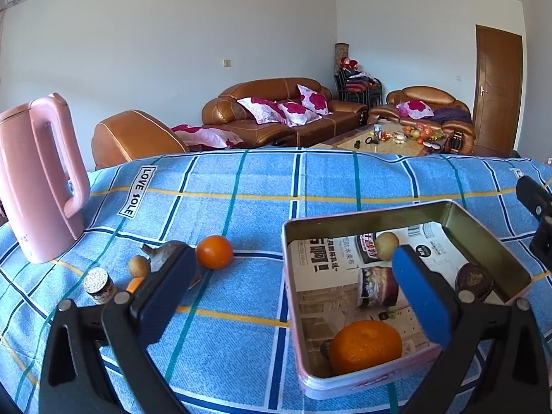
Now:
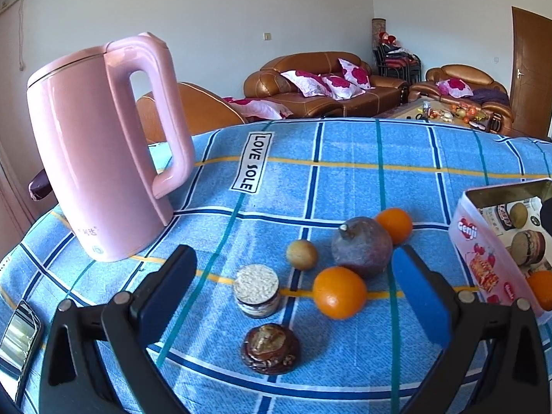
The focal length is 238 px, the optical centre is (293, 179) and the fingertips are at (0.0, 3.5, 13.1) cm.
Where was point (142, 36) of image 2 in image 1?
[50, 97]
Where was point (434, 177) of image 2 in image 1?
[287, 205]
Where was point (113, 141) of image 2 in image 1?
[37, 174]
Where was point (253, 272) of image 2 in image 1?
[96, 272]
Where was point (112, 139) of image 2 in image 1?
[37, 172]
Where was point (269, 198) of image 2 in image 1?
[140, 222]
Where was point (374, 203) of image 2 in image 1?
[217, 230]
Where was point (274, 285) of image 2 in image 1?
[103, 282]
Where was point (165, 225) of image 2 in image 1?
[75, 239]
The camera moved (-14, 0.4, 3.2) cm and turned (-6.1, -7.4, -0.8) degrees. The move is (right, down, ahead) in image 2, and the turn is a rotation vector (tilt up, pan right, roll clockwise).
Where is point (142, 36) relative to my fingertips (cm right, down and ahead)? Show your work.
In image 1: (50, 97)
Lens distortion: too large to triangulate
Depth ≈ 14.8 cm
Right of the camera ≈ -13.2 cm
Down from the camera ≈ -12.5 cm
From the fingertips = (right, down, depth) - fingertips = (-13.2, -12.5, 14.8) - (0.0, 3.5, 13.1) = (-13.2, -16.0, 1.7) cm
If I closed now, would that point be between the fingertips? no
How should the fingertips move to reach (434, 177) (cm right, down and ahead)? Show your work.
In image 1: (287, 205)
Lens distortion: too large to triangulate
Depth ≈ 24.9 cm
Right of the camera ≈ 16.9 cm
Down from the camera ≈ -0.2 cm
From the fingertips = (right, down, depth) - fingertips = (16.9, -0.2, 24.9) - (0.0, 3.5, 13.1) = (16.9, -3.7, 11.8) cm
If I closed now, would that point be between the fingertips? no
